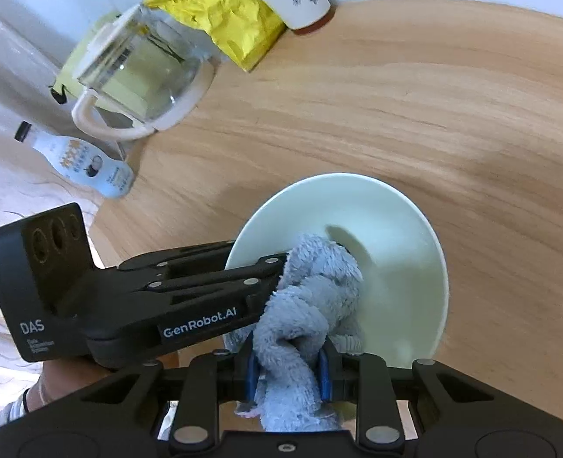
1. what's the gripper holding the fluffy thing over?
a round plate
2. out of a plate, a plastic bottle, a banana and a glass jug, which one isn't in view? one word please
banana
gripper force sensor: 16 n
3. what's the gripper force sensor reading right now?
16 n
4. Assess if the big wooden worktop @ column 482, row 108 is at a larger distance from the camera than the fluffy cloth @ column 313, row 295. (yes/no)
yes
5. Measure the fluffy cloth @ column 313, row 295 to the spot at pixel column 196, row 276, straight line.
6.5cm
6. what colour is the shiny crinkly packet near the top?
bright yellow
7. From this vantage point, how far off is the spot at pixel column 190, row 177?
38.7cm
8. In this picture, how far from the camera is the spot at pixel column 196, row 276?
15.7cm
